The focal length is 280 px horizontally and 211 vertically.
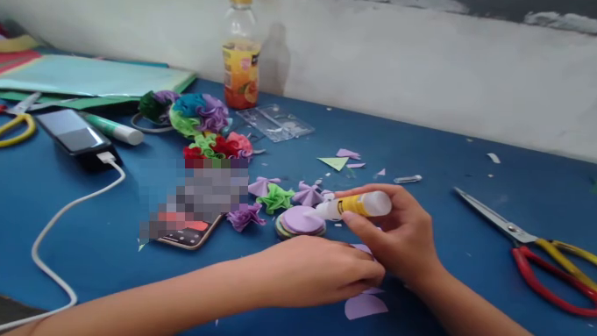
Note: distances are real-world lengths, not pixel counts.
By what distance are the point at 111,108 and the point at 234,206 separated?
0.42 m

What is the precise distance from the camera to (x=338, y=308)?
0.25 metres

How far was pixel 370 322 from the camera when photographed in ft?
0.79

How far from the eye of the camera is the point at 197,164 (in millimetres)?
425

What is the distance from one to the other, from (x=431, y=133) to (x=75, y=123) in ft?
1.92

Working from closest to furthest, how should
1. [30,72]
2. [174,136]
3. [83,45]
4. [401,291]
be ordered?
[401,291]
[174,136]
[30,72]
[83,45]

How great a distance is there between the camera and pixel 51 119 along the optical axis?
377 mm

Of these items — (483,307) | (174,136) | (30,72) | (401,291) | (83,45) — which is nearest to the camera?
(483,307)

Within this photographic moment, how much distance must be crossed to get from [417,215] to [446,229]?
0.506ft

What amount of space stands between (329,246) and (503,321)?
153mm

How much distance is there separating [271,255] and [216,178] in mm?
260

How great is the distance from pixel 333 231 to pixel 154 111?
0.36 meters

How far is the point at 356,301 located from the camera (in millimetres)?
257

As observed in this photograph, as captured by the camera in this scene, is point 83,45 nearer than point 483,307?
No

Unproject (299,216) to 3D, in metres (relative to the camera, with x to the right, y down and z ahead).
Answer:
(0.001, 0.074, 0.311)

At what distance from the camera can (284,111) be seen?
22.29 inches

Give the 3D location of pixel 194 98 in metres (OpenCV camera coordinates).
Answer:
(-0.148, -0.125, 0.413)

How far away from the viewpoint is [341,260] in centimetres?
19.6

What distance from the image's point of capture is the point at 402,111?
638 millimetres

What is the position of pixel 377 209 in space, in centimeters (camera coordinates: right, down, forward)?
(6.8, 4.8, 24.4)

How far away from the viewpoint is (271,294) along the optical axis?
18.0 cm

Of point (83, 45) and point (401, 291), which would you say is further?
point (83, 45)
